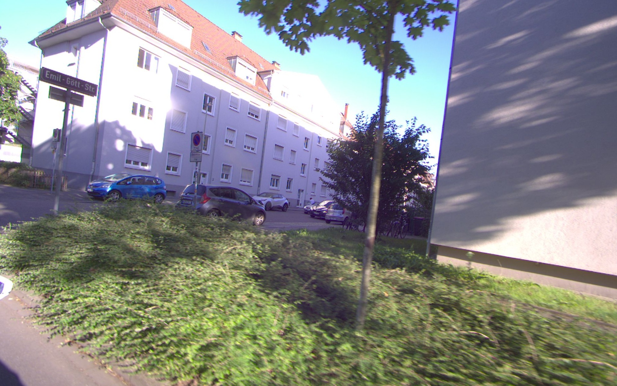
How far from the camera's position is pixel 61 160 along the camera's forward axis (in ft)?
72.5

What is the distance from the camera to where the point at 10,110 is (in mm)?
25421

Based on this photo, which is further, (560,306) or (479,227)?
(479,227)

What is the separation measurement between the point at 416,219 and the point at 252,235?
51.0 ft

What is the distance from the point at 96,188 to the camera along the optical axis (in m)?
15.5

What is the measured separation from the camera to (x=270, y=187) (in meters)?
33.0

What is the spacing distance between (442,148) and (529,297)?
462cm

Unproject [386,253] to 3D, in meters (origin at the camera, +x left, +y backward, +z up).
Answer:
(-1.98, -8.23, -1.30)

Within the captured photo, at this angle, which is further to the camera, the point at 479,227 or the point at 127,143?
the point at 127,143

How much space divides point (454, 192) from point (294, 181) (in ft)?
94.3

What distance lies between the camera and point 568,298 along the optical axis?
621 cm

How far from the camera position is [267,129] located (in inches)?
1250

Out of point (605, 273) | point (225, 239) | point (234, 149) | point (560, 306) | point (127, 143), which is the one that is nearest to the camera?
point (225, 239)

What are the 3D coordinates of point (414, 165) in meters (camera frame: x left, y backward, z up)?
(-3.85, -11.74, 1.28)

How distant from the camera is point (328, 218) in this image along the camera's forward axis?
22500 mm

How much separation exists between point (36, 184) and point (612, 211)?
22868mm

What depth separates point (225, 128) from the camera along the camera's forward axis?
2731cm

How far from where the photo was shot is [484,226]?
27.5ft

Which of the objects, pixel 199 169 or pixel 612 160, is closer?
pixel 612 160

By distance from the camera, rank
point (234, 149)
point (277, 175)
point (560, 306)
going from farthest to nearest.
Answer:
point (277, 175)
point (234, 149)
point (560, 306)

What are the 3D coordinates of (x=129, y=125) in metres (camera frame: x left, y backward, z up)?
(11.61, -20.36, 4.69)

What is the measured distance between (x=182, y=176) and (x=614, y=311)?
24184 mm

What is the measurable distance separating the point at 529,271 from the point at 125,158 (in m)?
21.8
